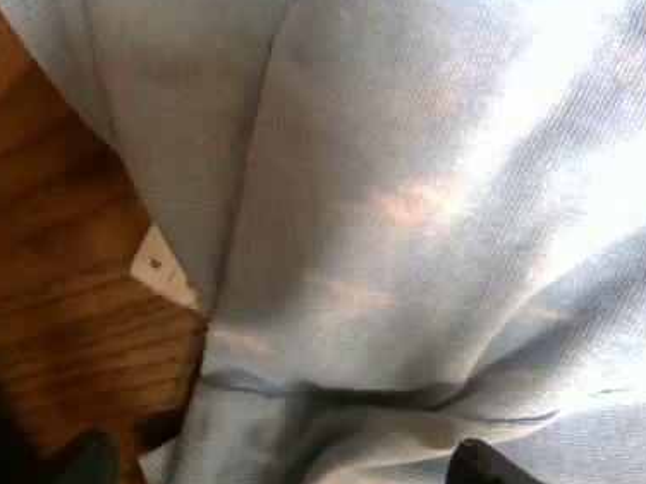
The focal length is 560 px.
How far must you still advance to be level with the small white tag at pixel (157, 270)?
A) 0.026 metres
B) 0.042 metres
B
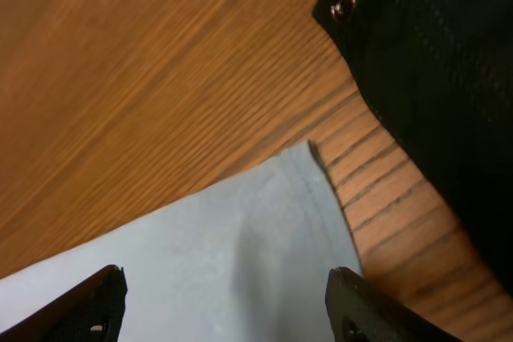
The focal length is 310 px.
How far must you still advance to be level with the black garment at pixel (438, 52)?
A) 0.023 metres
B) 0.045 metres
B
